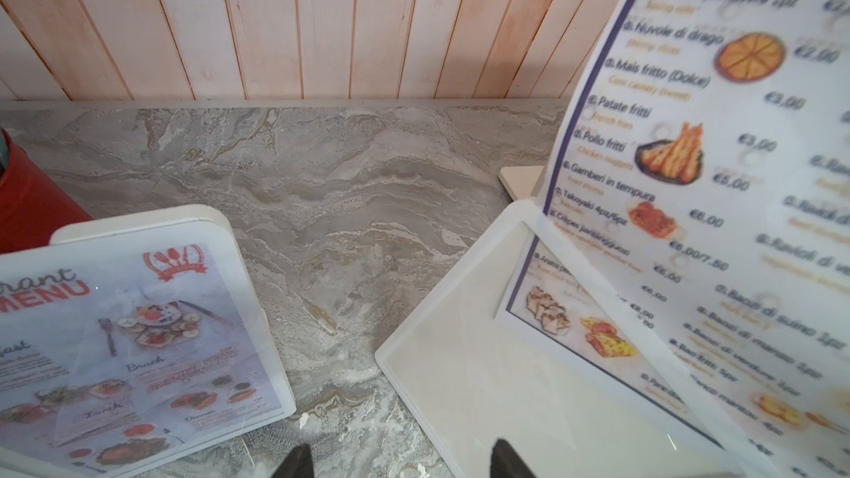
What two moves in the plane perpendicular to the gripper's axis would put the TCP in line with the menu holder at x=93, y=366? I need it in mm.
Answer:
left by 148mm, then down by 22mm
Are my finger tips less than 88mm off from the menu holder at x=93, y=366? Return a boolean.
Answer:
false
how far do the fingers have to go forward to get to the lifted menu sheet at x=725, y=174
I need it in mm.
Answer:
~51mm
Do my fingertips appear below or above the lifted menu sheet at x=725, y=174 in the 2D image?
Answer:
below
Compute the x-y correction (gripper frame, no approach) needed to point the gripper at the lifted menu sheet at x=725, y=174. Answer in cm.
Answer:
right by 11.1cm, then up by 6.5cm
